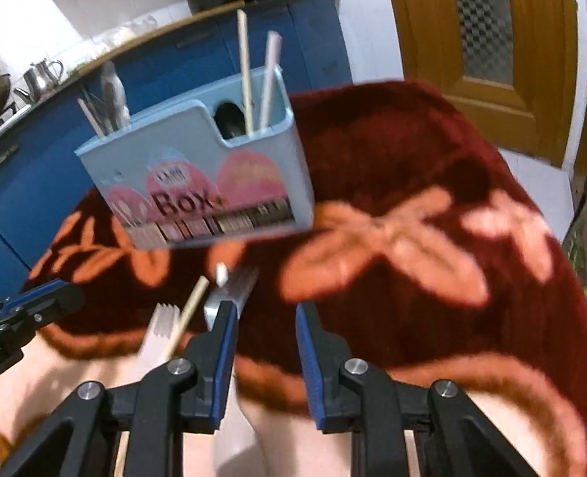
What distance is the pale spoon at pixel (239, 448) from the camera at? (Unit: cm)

13.0 centimeters

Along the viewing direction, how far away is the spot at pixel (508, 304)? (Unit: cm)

14.9 centimeters

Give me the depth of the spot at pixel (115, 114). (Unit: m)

0.240 meters

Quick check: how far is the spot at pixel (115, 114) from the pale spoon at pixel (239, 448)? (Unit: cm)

29.4 centimeters

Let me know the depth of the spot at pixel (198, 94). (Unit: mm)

231 millimeters

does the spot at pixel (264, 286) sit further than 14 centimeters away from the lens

yes

